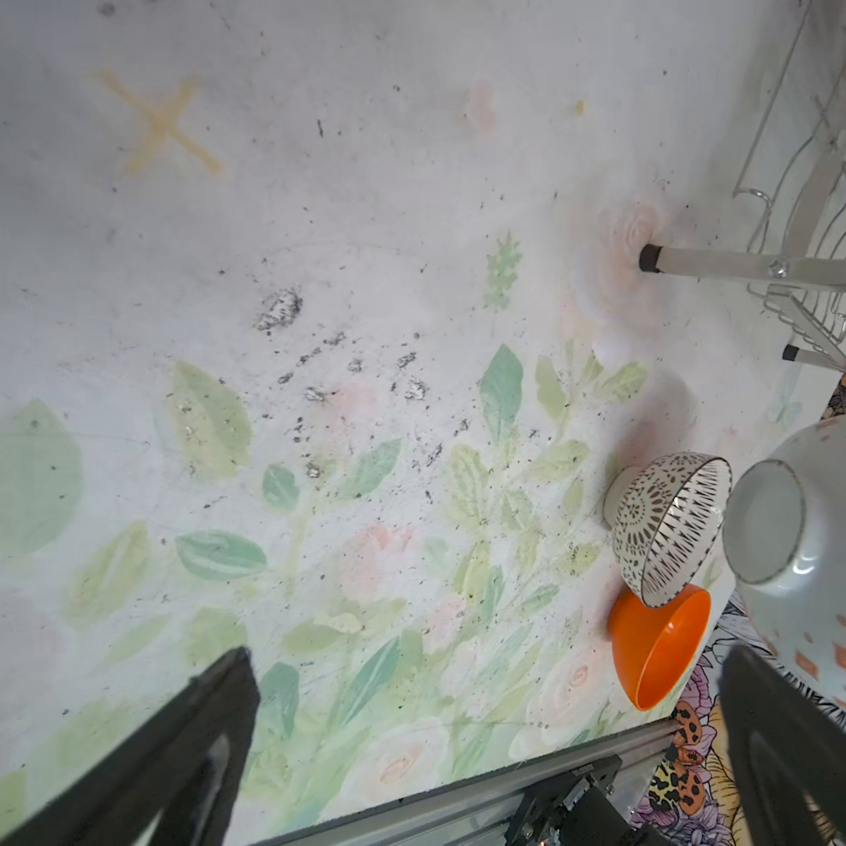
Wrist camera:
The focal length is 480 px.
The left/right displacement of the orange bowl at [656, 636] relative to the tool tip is 13.7 centimetres to the right.
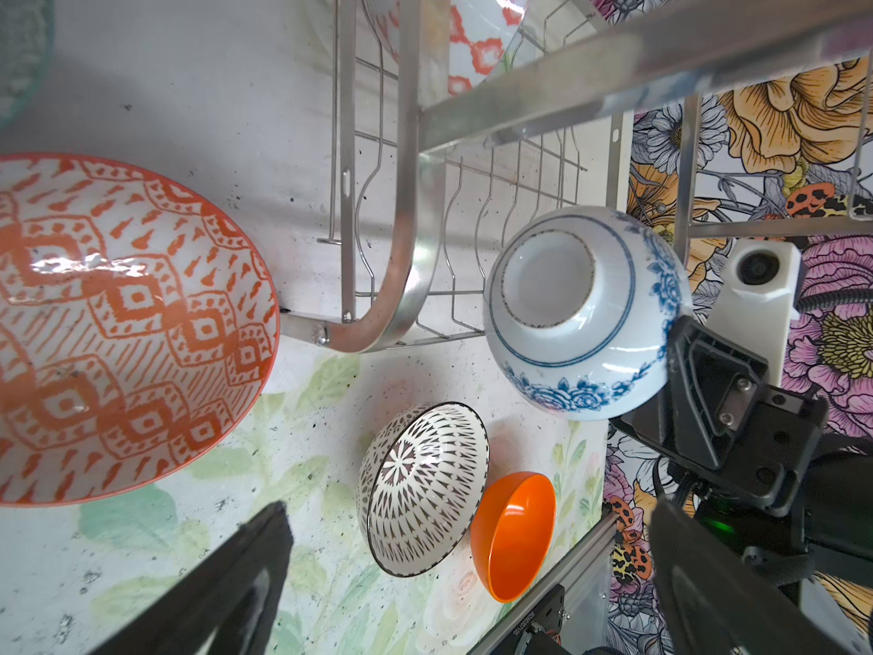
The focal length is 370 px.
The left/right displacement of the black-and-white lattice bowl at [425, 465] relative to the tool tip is 3.6 centimetres to the left.
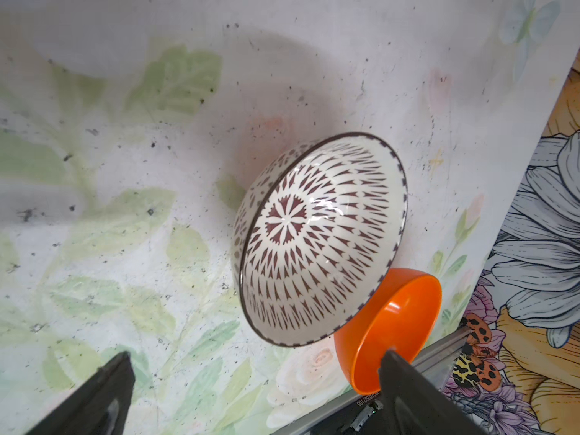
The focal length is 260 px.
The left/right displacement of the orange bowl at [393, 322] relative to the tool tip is 13.4 centimetres to the right.
